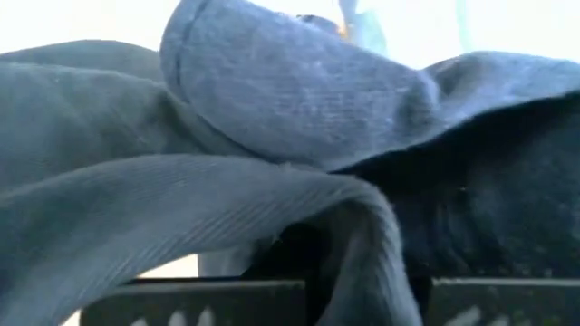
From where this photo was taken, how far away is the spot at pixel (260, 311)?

About 0.036 m.

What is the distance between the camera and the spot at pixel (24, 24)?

About 0.240 m from the camera.

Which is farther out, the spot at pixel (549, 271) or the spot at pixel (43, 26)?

I'd go with the spot at pixel (43, 26).

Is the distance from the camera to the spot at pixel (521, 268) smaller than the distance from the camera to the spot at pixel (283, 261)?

No.

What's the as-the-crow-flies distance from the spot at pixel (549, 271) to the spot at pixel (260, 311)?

Roughly 0.106 m.

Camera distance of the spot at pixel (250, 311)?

It's 0.036 m away.

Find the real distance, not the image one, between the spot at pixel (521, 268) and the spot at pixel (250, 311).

Around 0.104 m.

